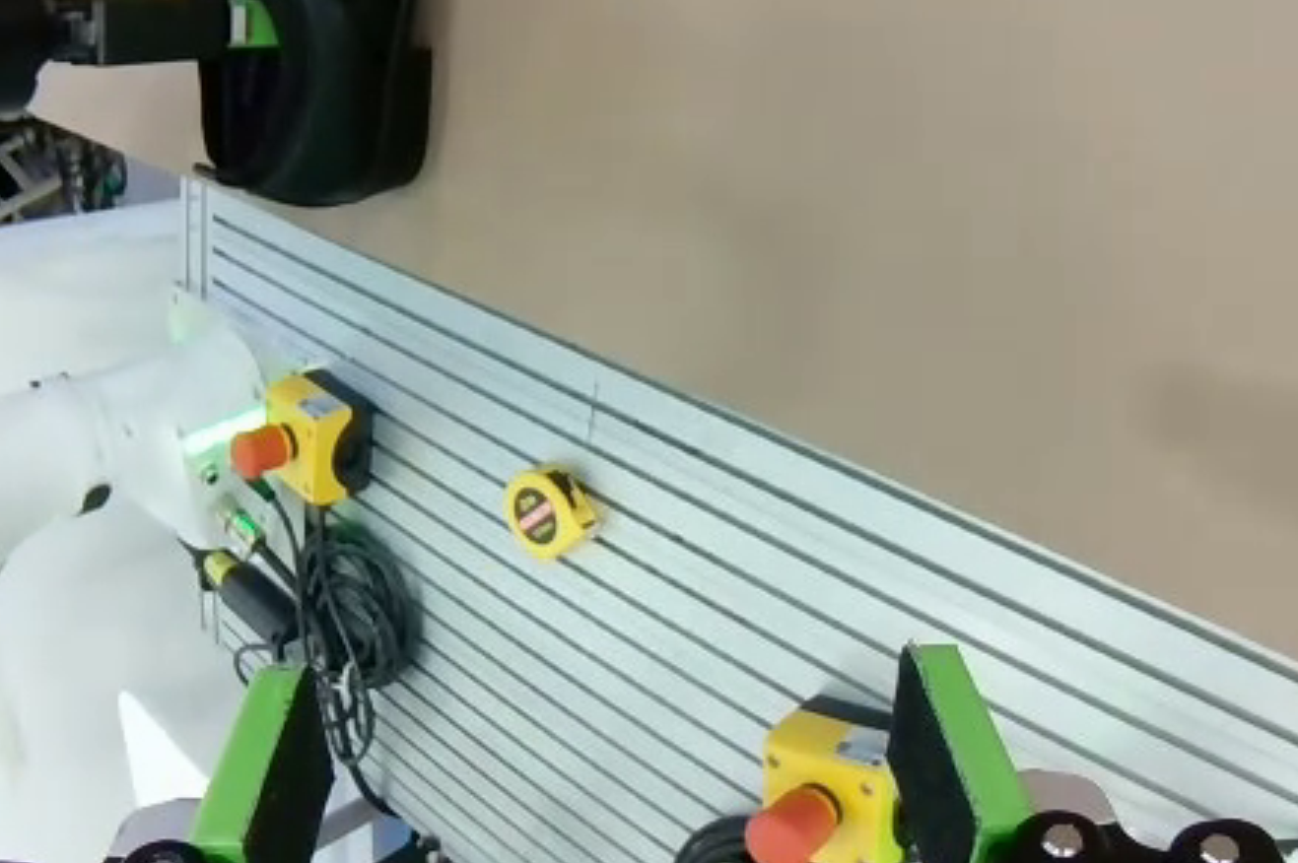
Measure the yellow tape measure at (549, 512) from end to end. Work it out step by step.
True size ≈ 5.5 cm
Edges: (524, 474), (572, 546)
Size in pixels = √((572 - 524)² + (546 - 474)²) = 87 px
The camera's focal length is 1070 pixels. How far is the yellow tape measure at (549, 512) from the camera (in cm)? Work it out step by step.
Distance = focal length · true size / size in pixels = 1070 · 5.5 / 87 = 67.6 cm
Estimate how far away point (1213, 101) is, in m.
0.272
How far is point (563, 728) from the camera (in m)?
0.763
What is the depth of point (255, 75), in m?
0.456
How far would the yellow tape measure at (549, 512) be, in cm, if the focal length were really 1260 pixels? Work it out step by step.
Distance = focal length · true size / size in pixels = 1260 · 5.5 / 87 = 79.7 cm
